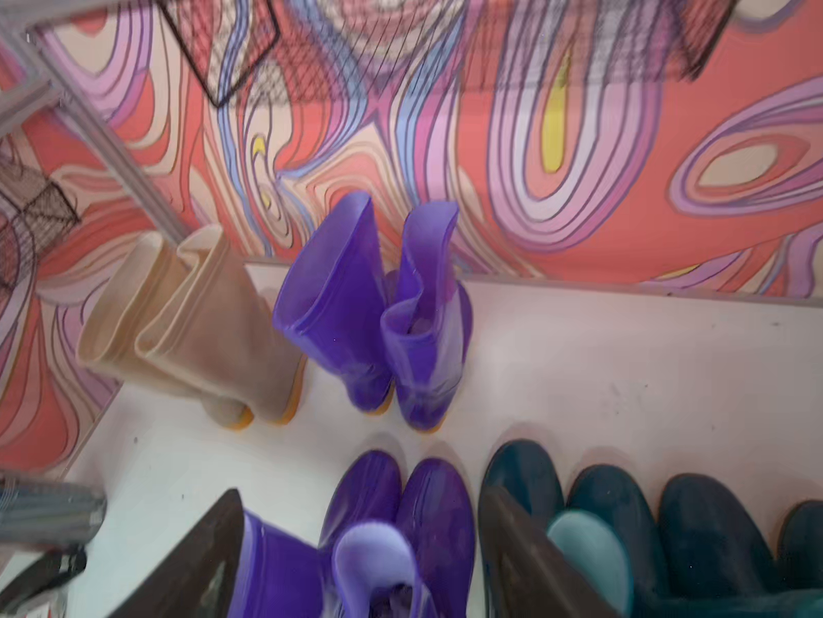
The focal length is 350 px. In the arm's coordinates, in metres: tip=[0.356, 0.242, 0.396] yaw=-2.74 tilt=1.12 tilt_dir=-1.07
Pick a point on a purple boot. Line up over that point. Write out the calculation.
Purple boot: at (425, 323)
Going straight down, the gripper lands at: (413, 551)
Offset right in the image ≈ 0.021 m
Offset up in the image ≈ 0.146 m
Image right, in the arm's axes = (cos(yaw), sin(yaw)) = (cos(-2.74), sin(-2.74)) = (-0.920, -0.391)
Image up, in the arm's axes = (-sin(yaw), cos(yaw)) = (0.391, -0.920)
Move = offset right × image right + offset up × image up = 0.021 × (-0.920, -0.391) + 0.146 × (0.391, -0.920) = (0.038, -0.143) m
Target = tip + move = (0.356, 0.242) + (0.038, -0.143) = (0.394, 0.099) m
Length of the move = √(0.038² + (-0.143)²) = 0.148 m
Already lined up (within 0.02 m)? 0.148 ≥ 0.02, so no
